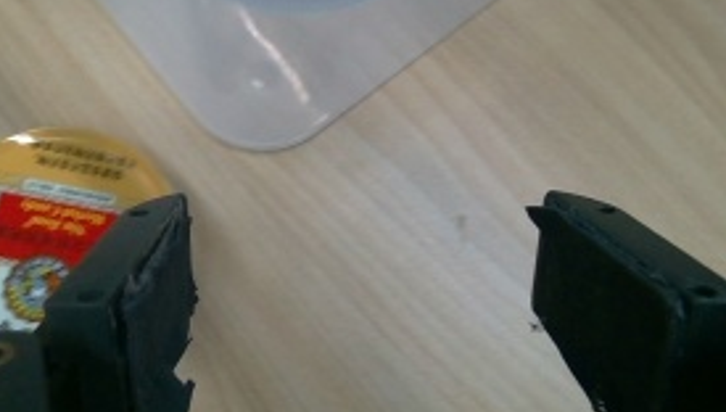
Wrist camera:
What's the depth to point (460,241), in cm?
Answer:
about 20.0 centimetres
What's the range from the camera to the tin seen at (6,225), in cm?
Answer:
about 14.5 centimetres
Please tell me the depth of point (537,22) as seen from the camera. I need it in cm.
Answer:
about 23.2 centimetres
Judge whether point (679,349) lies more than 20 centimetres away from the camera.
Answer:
no
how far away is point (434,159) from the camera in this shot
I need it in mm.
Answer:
about 206 millimetres
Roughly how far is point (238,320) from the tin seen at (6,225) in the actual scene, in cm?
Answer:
about 7.1 centimetres
